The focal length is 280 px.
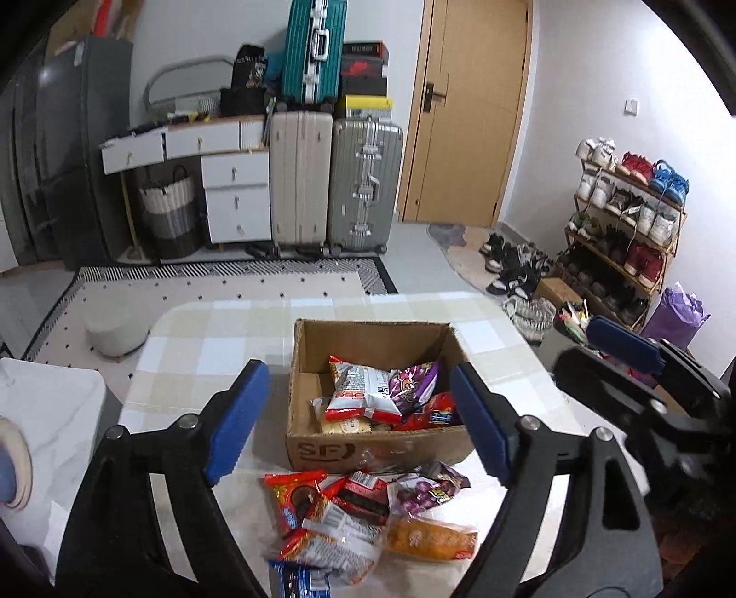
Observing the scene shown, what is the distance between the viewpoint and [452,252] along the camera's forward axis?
88.24 inches

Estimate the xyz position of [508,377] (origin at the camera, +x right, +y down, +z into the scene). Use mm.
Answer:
(262, 159, 441)

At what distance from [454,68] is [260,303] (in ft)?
8.696

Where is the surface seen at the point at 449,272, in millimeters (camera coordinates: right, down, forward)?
(626, -119, 1965)

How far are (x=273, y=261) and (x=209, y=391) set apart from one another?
152.1 cm

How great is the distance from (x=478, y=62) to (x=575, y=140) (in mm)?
1164

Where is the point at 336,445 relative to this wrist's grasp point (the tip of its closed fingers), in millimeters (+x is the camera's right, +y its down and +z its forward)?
(-26, 128, 131)

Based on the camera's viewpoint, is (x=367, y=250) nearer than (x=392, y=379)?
No

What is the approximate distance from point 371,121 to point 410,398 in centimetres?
166.2

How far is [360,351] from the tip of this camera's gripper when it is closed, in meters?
0.288

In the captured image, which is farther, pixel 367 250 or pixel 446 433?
pixel 367 250

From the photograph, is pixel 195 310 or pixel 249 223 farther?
pixel 249 223

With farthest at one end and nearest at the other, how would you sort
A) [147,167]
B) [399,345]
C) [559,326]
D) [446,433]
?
[147,167] > [559,326] > [399,345] > [446,433]

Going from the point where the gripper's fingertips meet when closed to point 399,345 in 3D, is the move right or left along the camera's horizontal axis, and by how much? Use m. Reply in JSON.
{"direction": "right", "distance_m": 0.057}

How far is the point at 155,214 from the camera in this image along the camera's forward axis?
59.36 inches

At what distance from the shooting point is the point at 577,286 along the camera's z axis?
1618 millimetres

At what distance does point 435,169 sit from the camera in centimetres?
249.8

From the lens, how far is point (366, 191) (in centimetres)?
173.7

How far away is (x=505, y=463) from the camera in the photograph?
6.7 centimetres

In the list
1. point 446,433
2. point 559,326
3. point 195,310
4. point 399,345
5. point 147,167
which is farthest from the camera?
point 147,167

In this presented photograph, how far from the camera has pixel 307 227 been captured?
1863 mm

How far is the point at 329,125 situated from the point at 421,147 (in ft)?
3.960

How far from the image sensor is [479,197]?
2.765 meters

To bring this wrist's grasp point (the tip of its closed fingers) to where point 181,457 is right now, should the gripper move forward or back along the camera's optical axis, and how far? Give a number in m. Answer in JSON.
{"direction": "back", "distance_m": 0.068}

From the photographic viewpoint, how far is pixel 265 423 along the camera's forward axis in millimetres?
377

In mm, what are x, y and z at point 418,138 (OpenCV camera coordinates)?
(518, -1373, 2283)

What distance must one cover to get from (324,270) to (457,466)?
1.578 m
